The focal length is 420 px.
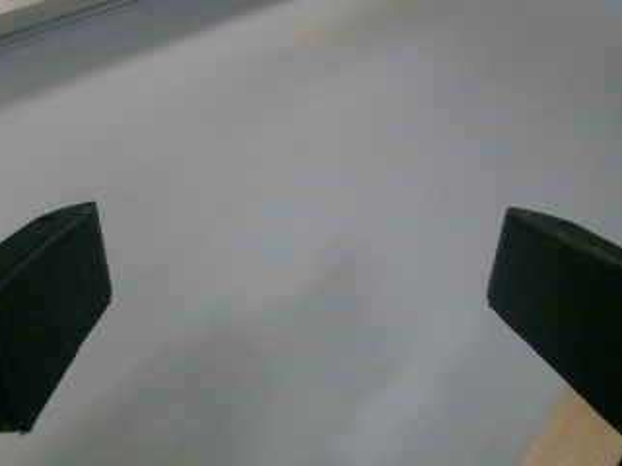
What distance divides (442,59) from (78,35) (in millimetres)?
198

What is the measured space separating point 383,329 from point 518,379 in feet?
0.158

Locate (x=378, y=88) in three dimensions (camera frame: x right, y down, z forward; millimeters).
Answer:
(34, -75, 224)

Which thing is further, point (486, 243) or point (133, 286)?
point (486, 243)

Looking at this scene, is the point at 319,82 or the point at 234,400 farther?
the point at 319,82

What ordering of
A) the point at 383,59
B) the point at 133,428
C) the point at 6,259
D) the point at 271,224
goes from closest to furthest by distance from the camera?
the point at 6,259, the point at 133,428, the point at 271,224, the point at 383,59

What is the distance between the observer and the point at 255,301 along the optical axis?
14.4 centimetres

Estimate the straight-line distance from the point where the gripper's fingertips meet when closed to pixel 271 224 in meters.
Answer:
0.054

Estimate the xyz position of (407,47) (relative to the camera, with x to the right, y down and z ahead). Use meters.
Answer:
(0.055, -0.108, 0.250)

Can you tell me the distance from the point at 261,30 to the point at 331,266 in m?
0.150

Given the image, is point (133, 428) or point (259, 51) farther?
point (259, 51)

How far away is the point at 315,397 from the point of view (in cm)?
13.2

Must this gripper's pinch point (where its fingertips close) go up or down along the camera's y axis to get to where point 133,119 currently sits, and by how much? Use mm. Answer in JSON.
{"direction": "up", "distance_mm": 52}

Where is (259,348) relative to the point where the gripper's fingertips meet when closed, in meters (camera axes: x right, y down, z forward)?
(-0.016, 0.036, 0.024)

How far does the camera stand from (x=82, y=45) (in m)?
0.197

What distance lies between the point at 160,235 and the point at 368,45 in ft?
0.549

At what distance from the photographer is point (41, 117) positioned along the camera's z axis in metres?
0.168

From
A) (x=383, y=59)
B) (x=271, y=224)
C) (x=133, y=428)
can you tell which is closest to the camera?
(x=133, y=428)

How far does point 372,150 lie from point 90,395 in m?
0.149

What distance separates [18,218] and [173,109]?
0.080 m

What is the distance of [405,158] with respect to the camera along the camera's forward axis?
0.199 metres

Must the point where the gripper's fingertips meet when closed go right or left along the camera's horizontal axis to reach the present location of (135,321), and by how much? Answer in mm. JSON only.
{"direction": "left", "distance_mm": 56}

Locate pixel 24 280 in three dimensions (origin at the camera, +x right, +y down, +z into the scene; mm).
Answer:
(-48, 8, 66)

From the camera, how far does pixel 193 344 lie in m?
0.132

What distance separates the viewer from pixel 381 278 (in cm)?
16.1

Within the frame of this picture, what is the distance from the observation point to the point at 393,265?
6.51 inches

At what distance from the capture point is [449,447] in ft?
0.435
